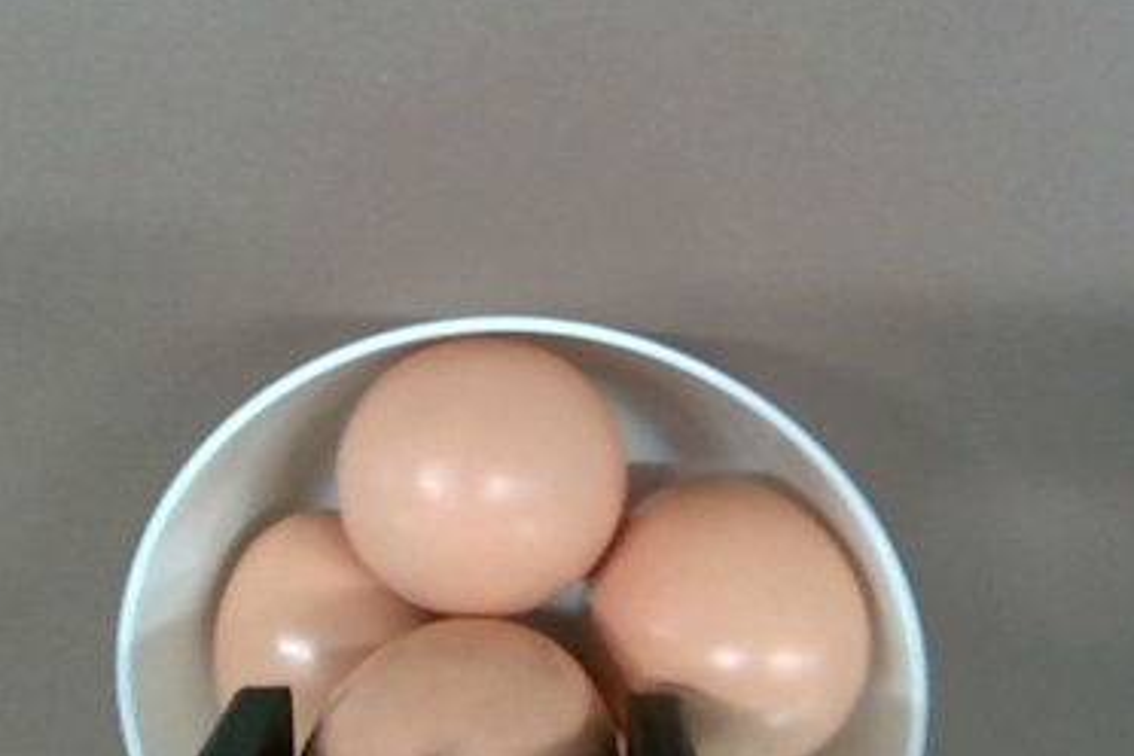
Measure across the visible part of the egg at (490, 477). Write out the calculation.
True span: about 4.0 cm
Edges: (339, 477), (626, 477)
Span in pixels = 626 - 339 = 287 px
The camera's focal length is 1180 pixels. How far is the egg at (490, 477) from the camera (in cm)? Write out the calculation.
Depth = focal length * true span / span in pixels = 1180 * 4.0 / 287 = 16.4 cm
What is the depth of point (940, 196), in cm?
19.9
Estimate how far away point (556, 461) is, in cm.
16.0
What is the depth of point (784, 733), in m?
0.164
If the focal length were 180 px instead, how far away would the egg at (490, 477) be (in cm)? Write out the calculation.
Depth = focal length * true span / span in pixels = 180 * 4.0 / 287 = 2.5 cm
